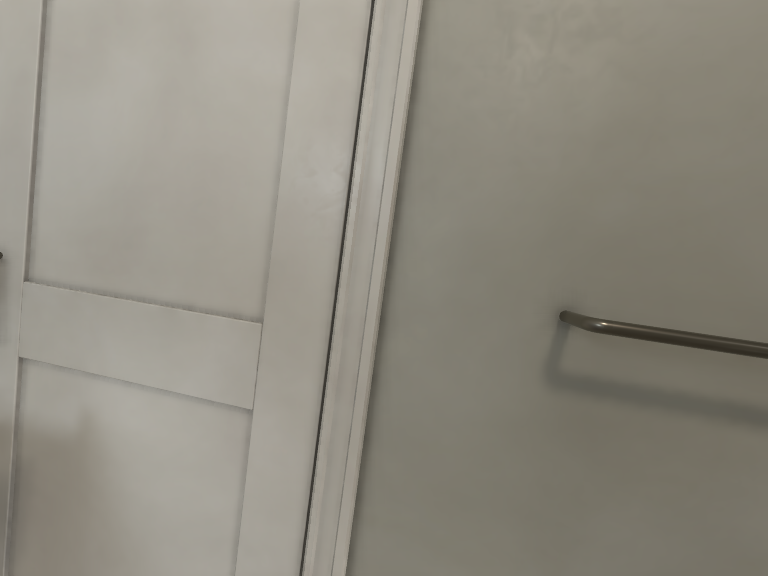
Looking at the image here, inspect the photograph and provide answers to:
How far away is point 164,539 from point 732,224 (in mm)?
958

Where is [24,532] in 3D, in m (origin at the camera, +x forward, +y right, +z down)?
(0.609, -0.682, 0.464)

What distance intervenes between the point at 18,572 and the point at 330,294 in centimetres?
83.2

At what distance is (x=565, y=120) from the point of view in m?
0.410

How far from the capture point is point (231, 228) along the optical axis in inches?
20.08

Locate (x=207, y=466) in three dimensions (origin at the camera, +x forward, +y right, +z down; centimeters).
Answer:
(53.3, -29.3, 29.6)

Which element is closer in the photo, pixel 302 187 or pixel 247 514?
pixel 302 187

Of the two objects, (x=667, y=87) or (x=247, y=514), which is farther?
(x=247, y=514)

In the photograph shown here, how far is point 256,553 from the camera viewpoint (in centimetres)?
51.4

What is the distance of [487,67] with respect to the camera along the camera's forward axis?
0.424 metres

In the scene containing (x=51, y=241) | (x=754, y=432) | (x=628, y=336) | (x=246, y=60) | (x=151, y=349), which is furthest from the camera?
(x=51, y=241)

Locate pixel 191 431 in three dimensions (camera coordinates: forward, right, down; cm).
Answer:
(53.6, -32.2, 24.0)

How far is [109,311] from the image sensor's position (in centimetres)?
54.7

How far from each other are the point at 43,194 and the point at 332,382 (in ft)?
2.044

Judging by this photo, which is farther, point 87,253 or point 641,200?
point 87,253

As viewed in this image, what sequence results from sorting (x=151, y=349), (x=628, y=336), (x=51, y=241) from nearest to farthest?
1. (x=628, y=336)
2. (x=151, y=349)
3. (x=51, y=241)

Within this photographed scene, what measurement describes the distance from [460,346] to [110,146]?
66.2cm

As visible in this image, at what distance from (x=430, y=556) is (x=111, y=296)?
657 millimetres

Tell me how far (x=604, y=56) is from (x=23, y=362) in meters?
1.053

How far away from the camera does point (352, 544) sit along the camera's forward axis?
0.482 metres

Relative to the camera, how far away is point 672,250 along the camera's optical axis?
394mm

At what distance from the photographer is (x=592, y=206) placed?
1.339 ft

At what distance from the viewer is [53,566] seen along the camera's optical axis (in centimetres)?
60.0
